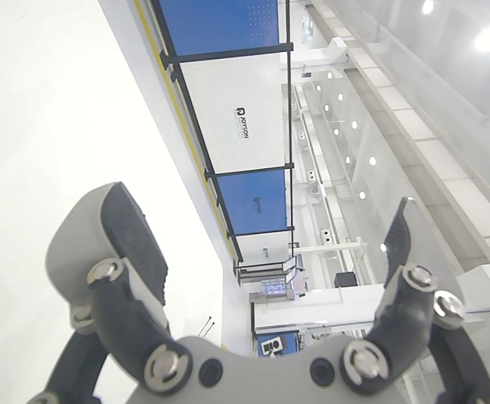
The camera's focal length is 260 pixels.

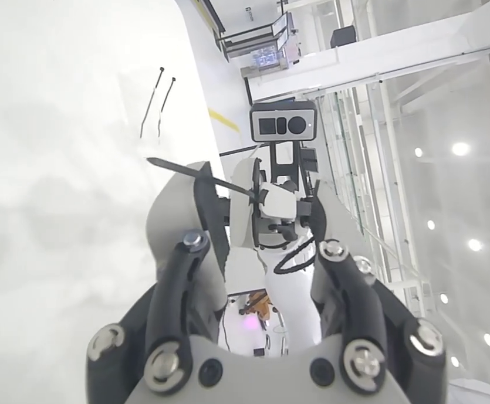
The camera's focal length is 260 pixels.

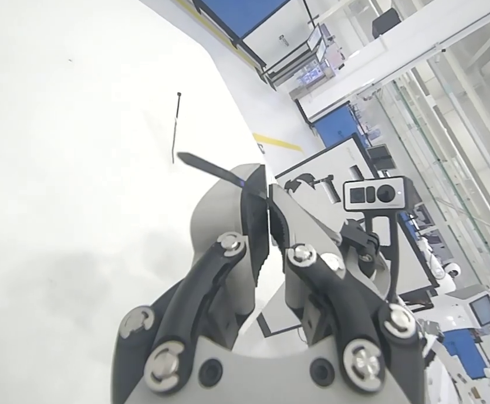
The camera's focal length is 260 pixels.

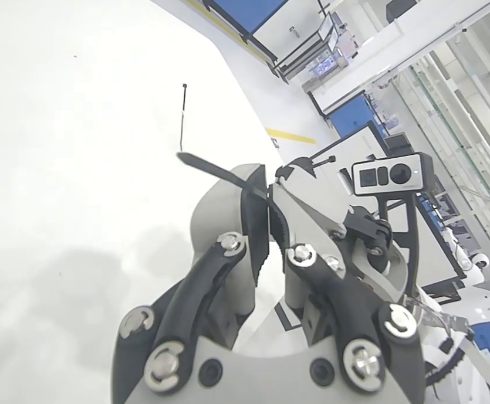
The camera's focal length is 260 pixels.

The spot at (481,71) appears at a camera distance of 9.5ft.
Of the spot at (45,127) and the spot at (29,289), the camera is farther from the spot at (45,127).
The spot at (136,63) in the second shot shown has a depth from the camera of 1.2ft.
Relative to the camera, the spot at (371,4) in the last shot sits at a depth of 10.5ft.
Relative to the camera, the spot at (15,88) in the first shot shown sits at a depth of 0.7ft.
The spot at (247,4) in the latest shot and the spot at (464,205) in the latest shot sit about 13.0ft from each other.
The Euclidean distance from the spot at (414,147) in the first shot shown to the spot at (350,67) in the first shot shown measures 7.7ft.
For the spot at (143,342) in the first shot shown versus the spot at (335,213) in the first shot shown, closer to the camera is the spot at (143,342) in the first shot shown.
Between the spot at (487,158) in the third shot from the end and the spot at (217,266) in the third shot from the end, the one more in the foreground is the spot at (217,266) in the third shot from the end.
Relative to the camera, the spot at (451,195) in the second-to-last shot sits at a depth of 12.3ft.
